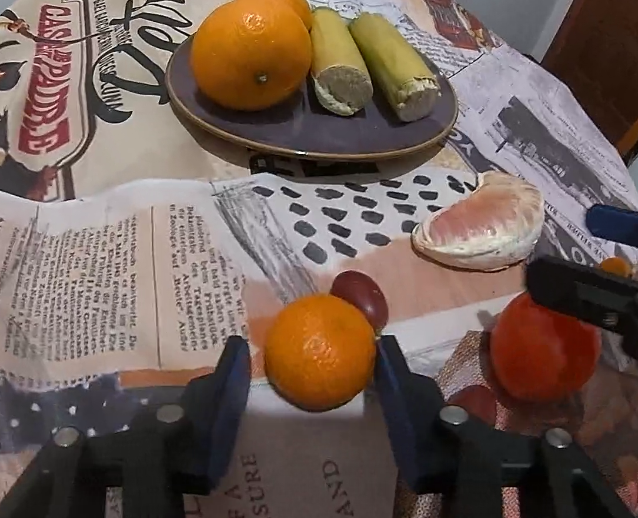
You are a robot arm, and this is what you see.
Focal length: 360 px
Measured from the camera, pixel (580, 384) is 107 millimeters away.
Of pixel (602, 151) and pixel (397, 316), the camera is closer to pixel (397, 316).
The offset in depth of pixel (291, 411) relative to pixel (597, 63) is -1187 millimeters.
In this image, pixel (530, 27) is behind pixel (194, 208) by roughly 1393 millimeters.
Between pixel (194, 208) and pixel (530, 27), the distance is 2346 millimeters.
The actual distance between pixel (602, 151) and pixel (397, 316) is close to 332 millimeters.
